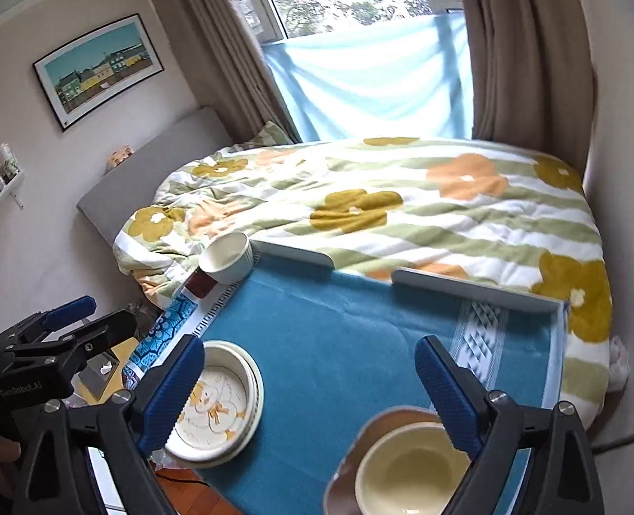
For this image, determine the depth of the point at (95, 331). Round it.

Estimated at 12 centimeters.

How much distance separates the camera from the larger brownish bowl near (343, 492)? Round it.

Roughly 17 centimeters from the viewpoint.

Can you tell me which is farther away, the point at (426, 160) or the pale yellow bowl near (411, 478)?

The point at (426, 160), it's more distant.

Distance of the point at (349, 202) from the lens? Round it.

It's roughly 87 centimeters from the lens.

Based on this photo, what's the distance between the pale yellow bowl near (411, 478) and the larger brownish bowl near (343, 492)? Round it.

Best guess: 6 centimeters.

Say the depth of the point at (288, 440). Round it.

Looks like 27 centimeters.

